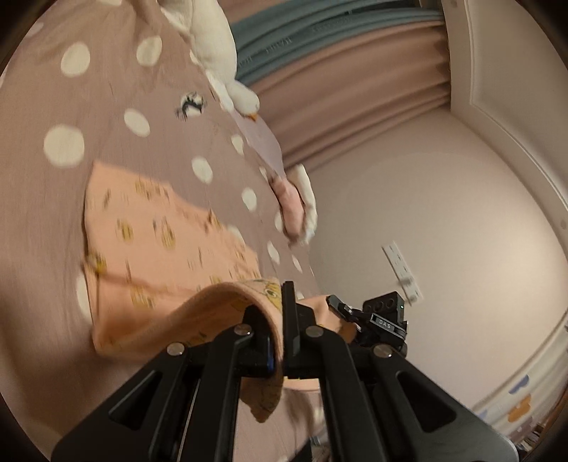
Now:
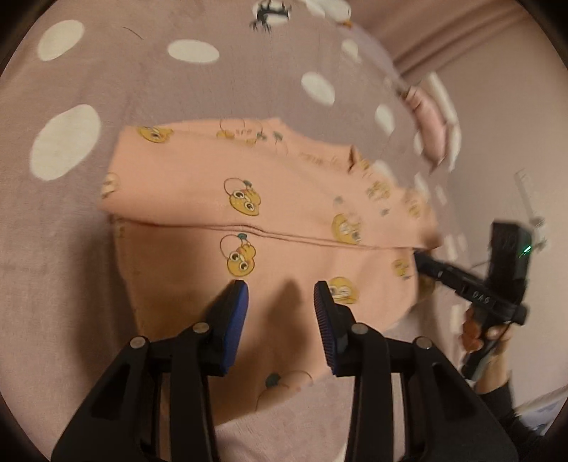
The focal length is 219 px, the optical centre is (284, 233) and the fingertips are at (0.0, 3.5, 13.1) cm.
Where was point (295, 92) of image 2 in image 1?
[185, 170]
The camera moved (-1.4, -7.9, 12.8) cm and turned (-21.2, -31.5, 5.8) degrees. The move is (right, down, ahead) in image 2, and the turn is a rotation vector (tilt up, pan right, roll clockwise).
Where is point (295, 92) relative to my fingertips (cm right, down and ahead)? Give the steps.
Same point in image 1: (185, 170)
Lens distortion: too large to triangulate
Estimated depth ≈ 24.7 cm
Right of the camera ≈ 1.5 cm
Down from the camera ≈ -18.7 cm
Offset = (right, down, depth) - fingertips = (1.5, -18.7, 24.7) - (0.0, 3.5, 13.1) = (1.5, -22.2, 11.6) cm
Between the fingers? no
